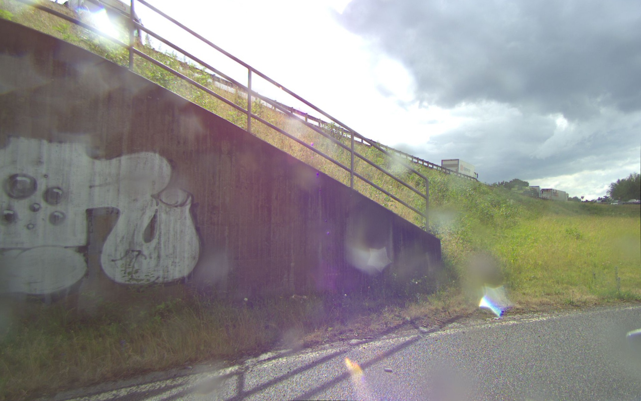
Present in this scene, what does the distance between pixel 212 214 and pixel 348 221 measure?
251cm

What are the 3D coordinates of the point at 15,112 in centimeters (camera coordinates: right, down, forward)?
(-388, -110, 414)

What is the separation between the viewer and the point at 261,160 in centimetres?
577

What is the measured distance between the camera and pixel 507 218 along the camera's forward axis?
19260mm

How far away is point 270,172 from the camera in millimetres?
5771

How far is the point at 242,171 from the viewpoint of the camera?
5.58m

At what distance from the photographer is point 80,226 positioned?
447 centimetres

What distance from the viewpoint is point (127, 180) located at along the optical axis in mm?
4762

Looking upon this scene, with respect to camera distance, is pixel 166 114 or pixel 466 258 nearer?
pixel 166 114

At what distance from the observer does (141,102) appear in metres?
4.85

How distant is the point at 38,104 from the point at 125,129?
995mm

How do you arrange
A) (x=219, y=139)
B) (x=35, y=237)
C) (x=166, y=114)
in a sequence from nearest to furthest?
(x=35, y=237) < (x=166, y=114) < (x=219, y=139)

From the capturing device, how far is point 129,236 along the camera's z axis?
4.69m

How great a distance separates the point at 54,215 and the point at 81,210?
293mm

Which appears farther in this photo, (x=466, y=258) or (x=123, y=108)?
(x=466, y=258)

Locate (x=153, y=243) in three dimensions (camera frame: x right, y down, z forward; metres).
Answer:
(-2.53, 0.58, 4.89)

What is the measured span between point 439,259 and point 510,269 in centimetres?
199

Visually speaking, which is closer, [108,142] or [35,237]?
[35,237]

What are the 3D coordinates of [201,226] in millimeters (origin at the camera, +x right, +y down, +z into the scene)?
(-1947, 364, 5247)

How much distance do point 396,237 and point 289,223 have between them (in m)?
2.32

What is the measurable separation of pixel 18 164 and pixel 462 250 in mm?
9338

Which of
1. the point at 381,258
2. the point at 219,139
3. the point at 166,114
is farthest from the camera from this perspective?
the point at 381,258

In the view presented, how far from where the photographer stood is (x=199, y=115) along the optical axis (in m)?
5.31
